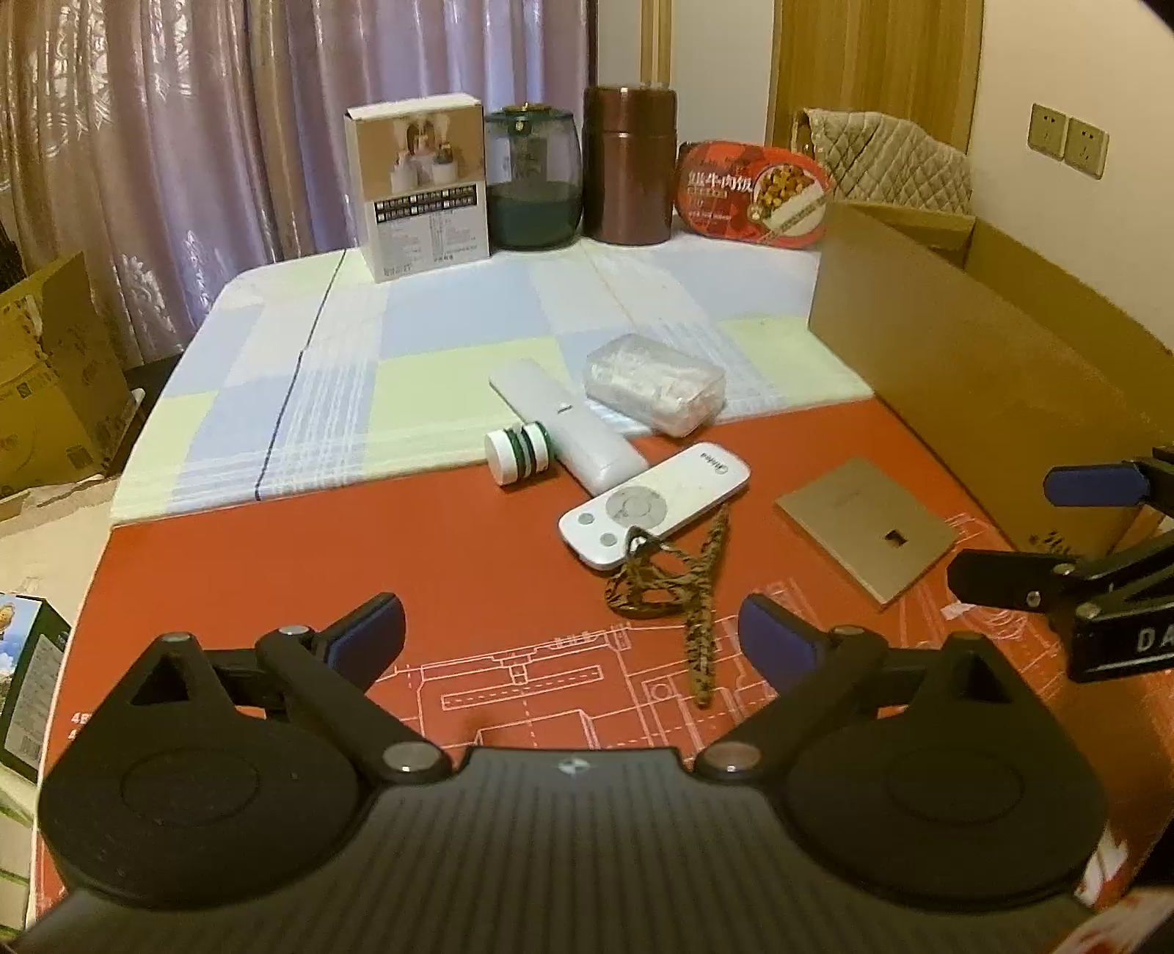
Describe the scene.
A gripper reaches over a table covered by a checked cloth and an orange-red mat with white line drawings. Small items such as a white remote, a clear plastic box and a patterned strap lie in the middle, with a printed box, containers and a red food package at the back. Cardboard boxes, a curtain and a quilted chair cover are around the table.
What does the small white-and-green spool near <518, 453> measure across? (in metres)
0.037 metres
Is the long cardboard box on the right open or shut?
Open at the top.
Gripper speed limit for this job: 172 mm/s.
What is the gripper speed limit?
172 mm/s
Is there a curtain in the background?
Yes, there is.
